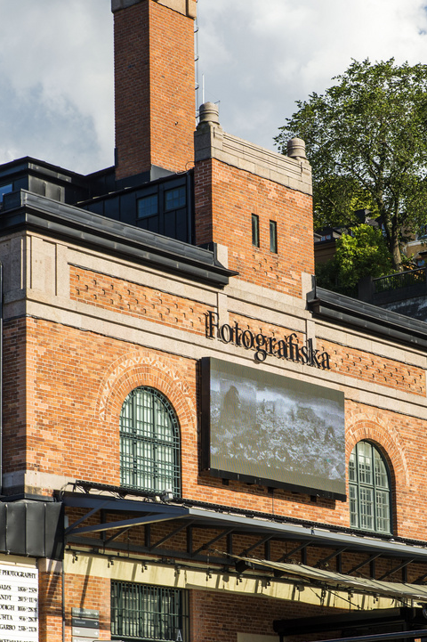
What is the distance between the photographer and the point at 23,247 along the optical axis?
25.8m

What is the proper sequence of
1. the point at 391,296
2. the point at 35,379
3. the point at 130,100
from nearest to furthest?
1. the point at 35,379
2. the point at 130,100
3. the point at 391,296

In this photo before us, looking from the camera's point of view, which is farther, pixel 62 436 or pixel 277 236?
pixel 277 236

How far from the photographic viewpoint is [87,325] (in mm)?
26490

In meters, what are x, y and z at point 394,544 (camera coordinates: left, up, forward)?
(-3.90, -4.81, 28.63)

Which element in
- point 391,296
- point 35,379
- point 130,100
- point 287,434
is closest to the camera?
point 35,379

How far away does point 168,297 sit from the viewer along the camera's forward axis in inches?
1121

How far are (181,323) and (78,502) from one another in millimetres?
5407

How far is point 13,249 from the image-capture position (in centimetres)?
2589

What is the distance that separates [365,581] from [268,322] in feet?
21.6

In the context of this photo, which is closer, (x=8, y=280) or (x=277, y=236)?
(x=8, y=280)

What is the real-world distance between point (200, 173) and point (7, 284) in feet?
22.3

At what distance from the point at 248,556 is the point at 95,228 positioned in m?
7.66

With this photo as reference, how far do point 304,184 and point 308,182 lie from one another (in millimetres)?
281

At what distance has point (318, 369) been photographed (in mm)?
31696

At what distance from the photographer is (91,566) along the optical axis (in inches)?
995

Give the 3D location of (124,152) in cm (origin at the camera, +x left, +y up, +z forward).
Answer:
(249, 468, 3700)

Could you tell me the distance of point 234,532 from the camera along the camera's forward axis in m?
27.3

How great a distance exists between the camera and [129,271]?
27636 mm

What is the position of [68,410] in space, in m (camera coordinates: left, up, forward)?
(2.81, -1.74, 25.69)

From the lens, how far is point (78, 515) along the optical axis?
83.0ft

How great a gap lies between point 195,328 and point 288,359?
2.99 m
